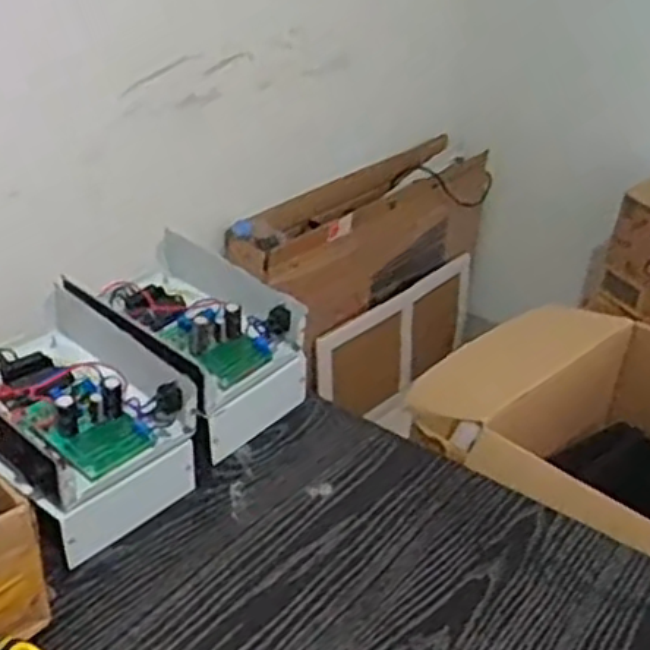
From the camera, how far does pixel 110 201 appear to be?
135.5 cm

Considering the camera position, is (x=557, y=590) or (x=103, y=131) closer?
(x=557, y=590)

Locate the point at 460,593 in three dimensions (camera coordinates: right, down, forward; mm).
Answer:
(116, 230, 735)

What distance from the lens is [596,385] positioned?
129.3 centimetres

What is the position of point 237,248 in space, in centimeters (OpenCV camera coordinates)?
(-16.4, -14.4, 168.8)

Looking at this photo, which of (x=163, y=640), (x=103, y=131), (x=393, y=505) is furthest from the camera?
(x=103, y=131)

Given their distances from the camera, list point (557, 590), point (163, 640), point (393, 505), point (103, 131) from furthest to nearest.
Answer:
1. point (103, 131)
2. point (393, 505)
3. point (557, 590)
4. point (163, 640)

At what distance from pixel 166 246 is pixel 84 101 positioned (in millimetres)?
444

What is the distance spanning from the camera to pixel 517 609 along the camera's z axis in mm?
730

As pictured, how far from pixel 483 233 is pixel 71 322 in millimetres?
1517

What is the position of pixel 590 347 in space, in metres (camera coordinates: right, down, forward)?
(0.387, 0.034, 1.276)

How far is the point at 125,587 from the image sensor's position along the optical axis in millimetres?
727

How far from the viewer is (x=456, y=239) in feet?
6.945

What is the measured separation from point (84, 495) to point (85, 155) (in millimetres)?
737

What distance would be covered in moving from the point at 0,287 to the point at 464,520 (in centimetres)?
83.5

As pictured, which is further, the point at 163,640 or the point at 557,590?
the point at 557,590

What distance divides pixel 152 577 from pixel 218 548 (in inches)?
2.52

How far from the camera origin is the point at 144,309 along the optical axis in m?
0.911

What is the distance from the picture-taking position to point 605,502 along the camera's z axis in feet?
2.793

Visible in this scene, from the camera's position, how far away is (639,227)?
187.8cm

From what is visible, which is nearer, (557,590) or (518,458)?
(557,590)

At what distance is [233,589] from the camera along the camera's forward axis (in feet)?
2.410

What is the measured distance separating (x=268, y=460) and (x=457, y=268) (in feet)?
4.439
